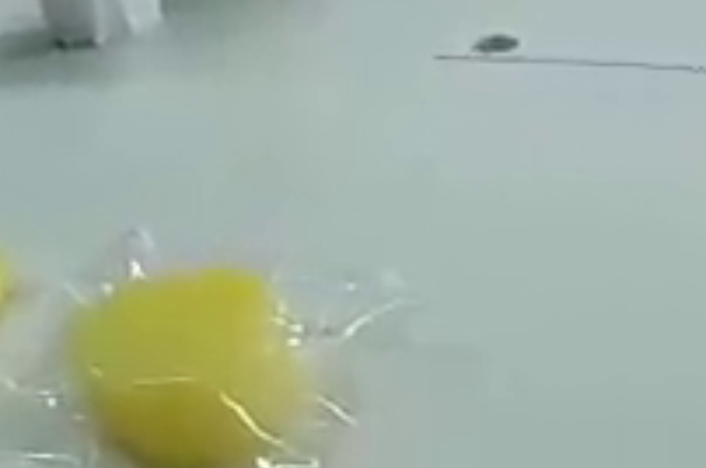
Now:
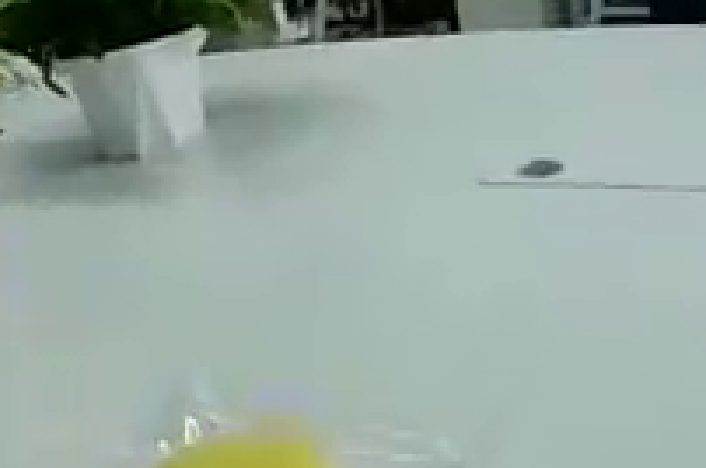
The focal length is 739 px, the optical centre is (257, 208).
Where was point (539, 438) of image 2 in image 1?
[486, 279]
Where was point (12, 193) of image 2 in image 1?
out of view
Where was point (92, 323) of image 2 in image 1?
[44, 190]
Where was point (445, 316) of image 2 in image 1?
[393, 171]
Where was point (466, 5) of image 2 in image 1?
out of view
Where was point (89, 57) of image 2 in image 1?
out of view
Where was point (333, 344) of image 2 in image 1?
[281, 197]
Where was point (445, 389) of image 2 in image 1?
[391, 235]
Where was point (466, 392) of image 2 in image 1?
[413, 238]
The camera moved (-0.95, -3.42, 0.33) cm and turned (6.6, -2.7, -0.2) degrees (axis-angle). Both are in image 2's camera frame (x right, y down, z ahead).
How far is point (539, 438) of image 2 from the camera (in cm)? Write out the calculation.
Match in image 1: (486, 279)
Lens distortion: too large to triangulate
Depth by eye ~ 29.2 cm
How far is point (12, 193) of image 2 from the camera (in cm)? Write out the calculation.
Match in image 1: out of view, so can't triangulate
Depth by eye ~ 81.2 cm
